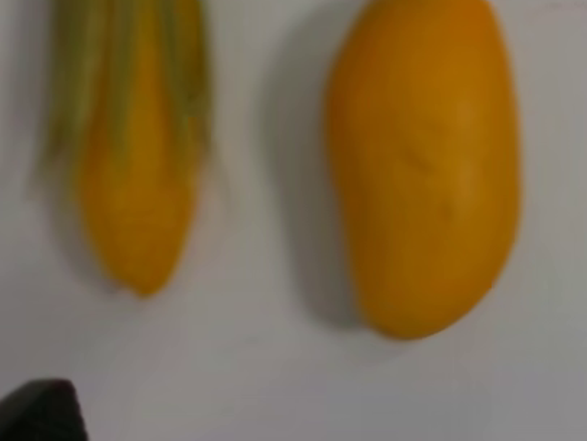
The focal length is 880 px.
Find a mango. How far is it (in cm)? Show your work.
Location: (422, 152)
Edge pixels: (329, 165), (518, 141)
Size in the image = sqrt((518 - 329)**2 + (165 - 141)**2) = 191 px
Physical size ~ 5.9 cm
Depth = focal length * physical size / size in the image = 880 * 5.9 / 191 = 27.2 cm
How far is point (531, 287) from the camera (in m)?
0.31
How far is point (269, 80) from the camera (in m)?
0.31
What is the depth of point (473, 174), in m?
0.26
